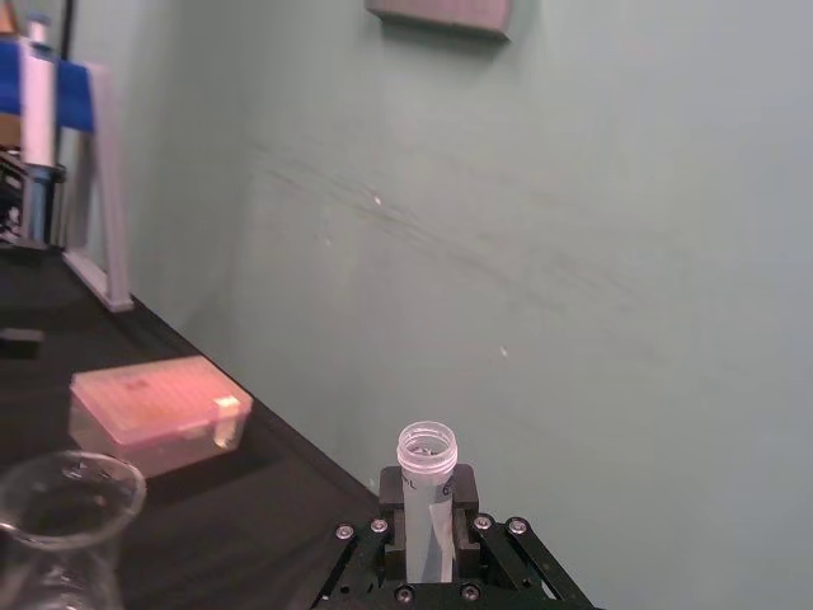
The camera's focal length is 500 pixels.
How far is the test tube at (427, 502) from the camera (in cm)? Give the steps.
Physical span ≈ 1.4 cm
Opposite edges: (404, 502), (451, 502)
Span in pixels = 451 − 404 = 47 px
Distance = focal length × physical span / span in pixels = 500 × 1.4 / 47 = 14.9 cm
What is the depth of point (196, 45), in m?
1.08
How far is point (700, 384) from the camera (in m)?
0.62
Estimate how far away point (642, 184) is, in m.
0.64
